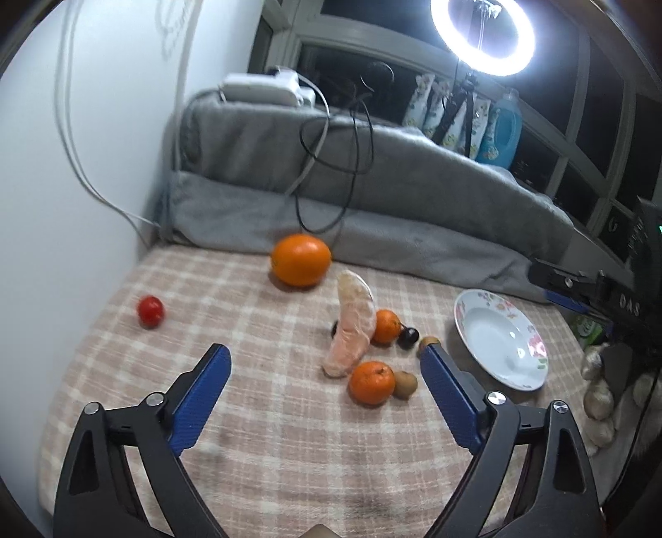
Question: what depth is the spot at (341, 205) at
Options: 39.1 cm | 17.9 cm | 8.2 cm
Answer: 39.1 cm

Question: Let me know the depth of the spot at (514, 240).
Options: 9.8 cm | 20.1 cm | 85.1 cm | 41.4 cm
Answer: 41.4 cm

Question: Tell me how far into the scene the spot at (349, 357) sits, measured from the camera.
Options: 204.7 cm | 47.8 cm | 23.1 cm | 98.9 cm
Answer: 23.1 cm

